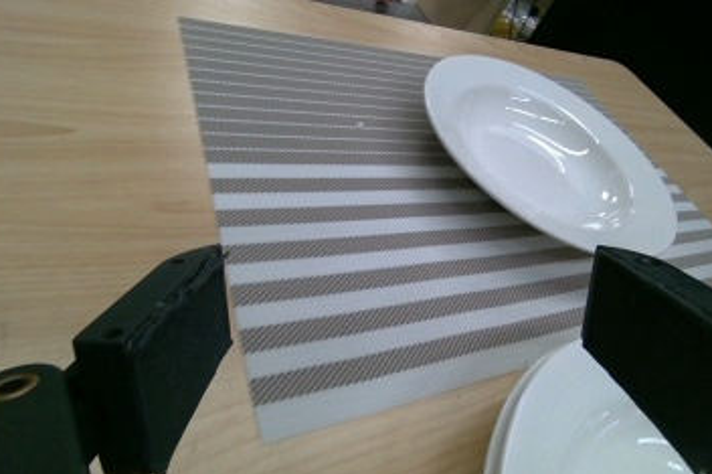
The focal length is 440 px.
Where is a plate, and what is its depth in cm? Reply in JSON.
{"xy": [530, 140], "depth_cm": 37.4}
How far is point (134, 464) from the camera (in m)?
0.064
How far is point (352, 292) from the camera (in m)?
0.225
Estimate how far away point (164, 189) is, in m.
0.222
